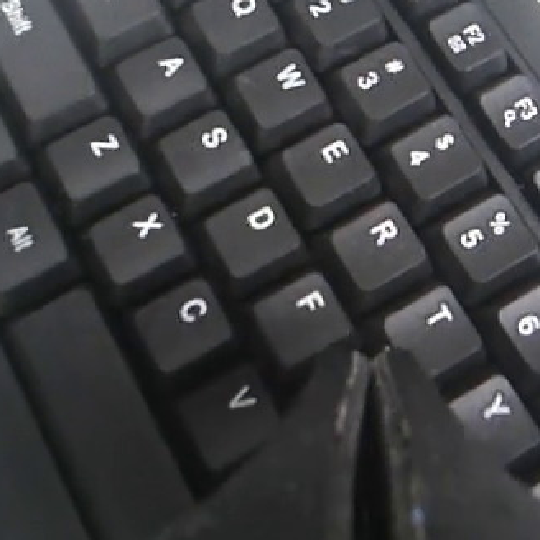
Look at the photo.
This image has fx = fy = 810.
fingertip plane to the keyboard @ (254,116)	54 mm
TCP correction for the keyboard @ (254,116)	left 21 mm / up 38 mm
